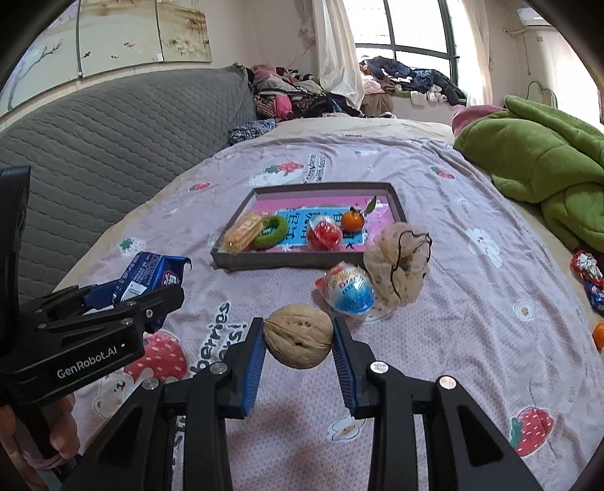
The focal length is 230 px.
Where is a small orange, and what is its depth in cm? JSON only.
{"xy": [353, 220], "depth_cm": 35.7}
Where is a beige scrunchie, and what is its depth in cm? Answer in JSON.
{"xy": [397, 258], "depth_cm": 23.5}
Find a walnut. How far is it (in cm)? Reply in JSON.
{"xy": [298, 331], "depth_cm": 10.1}
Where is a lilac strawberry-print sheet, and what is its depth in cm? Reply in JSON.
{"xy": [495, 317], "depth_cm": 20.0}
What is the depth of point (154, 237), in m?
0.455
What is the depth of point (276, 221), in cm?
40.3
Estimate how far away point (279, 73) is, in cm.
158.3
